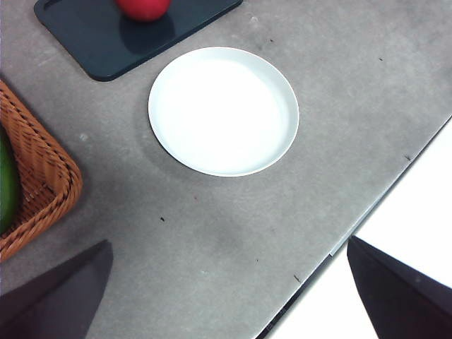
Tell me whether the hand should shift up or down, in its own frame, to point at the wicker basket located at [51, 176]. down
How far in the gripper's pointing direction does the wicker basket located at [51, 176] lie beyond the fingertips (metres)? 0.20
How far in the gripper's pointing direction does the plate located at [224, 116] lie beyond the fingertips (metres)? 0.31
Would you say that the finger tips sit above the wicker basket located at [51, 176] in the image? no
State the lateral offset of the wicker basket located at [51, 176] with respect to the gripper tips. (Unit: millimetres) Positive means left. 183
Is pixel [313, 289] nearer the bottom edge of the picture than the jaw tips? yes
